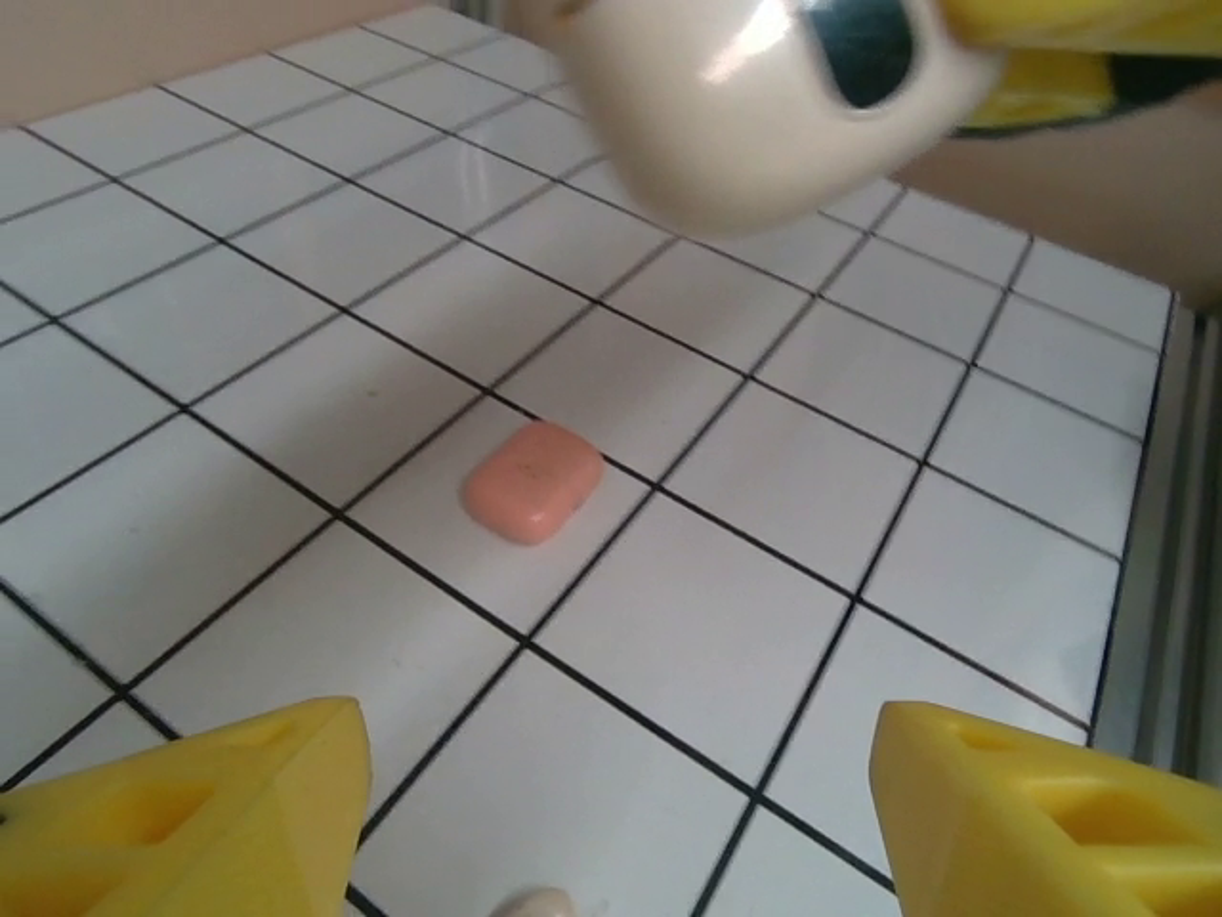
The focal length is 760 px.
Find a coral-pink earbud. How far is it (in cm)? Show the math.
Position in the image: (533, 480)
Opposite edges: (488, 528), (579, 437)
Span in pixels = √((579 - 488)² + (528 - 437)²) = 129 px
True span ≈ 5.7 cm
Distance from the camera = focal length · true span / span in pixels = 760 · 5.7 / 129 = 33.6 cm
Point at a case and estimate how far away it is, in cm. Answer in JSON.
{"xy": [745, 106], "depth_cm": 7.7}
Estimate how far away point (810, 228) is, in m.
0.530
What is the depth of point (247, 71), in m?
0.592
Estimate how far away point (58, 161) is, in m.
0.476
